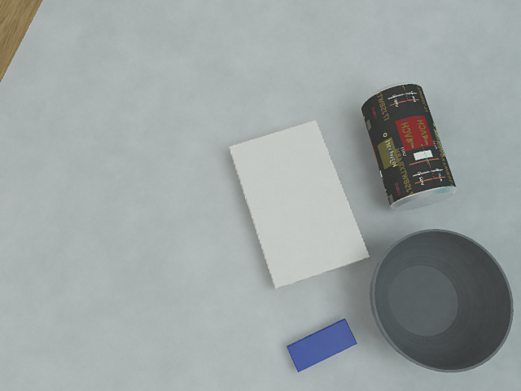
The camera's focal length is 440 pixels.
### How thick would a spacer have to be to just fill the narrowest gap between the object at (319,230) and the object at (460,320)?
1.2 cm

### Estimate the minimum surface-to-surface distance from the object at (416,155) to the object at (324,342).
12.2 cm

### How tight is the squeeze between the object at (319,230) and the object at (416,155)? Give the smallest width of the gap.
3.9 cm

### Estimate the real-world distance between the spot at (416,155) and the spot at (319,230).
12.0 cm

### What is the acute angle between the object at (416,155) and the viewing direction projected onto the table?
10°

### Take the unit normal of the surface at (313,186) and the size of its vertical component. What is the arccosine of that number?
0°

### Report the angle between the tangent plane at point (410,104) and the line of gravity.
83°

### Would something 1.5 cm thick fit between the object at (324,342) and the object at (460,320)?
yes

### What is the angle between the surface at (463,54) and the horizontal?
0°

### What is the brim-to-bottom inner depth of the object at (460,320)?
5.0 cm

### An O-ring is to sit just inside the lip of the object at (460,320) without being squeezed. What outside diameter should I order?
12.4 cm

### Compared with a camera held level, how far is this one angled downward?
74°

